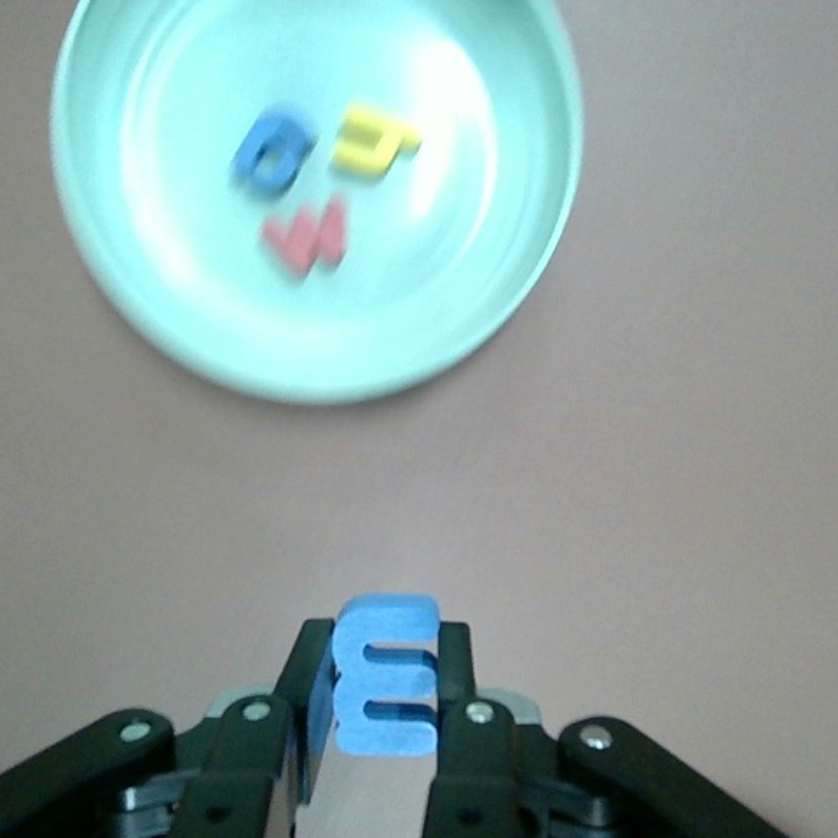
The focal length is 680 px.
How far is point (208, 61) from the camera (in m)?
0.271
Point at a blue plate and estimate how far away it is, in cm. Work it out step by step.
Location: (164, 82)
Opposite edges: (61, 201), (571, 201)
Size in pixels = 571 - 61 = 510 px
Actual size ≈ 19.4 cm
Depth = focal length * actual size / size in pixels = 680 * 19.4 / 510 = 25.9 cm
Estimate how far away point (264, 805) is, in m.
0.087
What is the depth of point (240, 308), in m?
0.279
